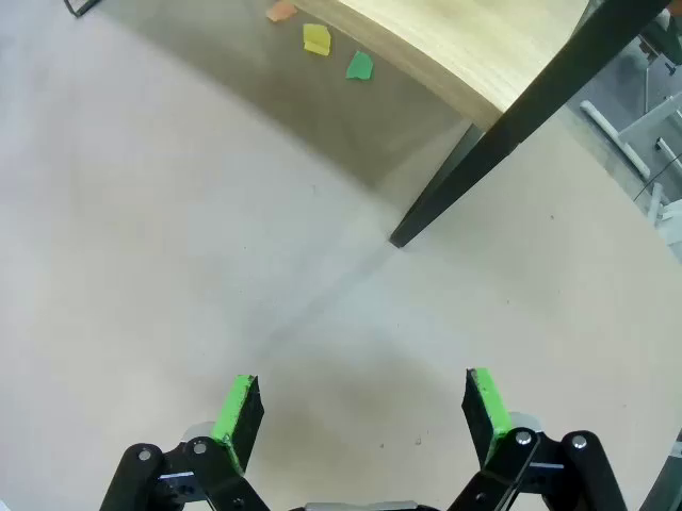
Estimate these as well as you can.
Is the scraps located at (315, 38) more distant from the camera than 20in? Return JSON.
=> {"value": false}
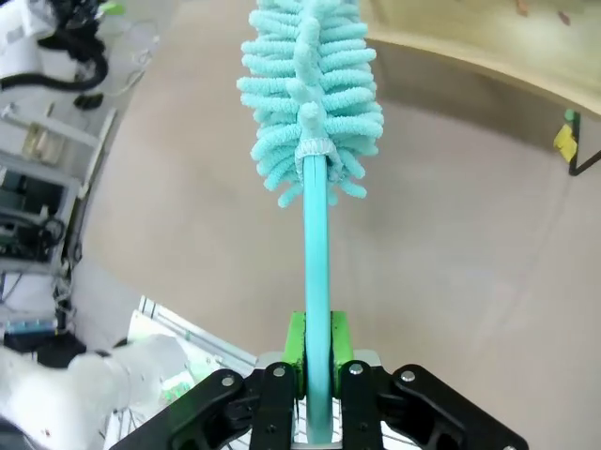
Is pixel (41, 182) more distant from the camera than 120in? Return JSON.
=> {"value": false}
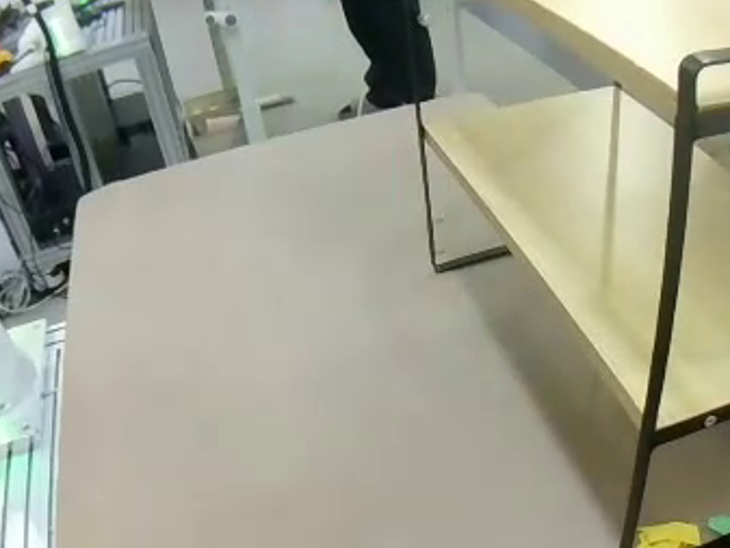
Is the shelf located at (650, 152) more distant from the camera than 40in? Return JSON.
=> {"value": false}
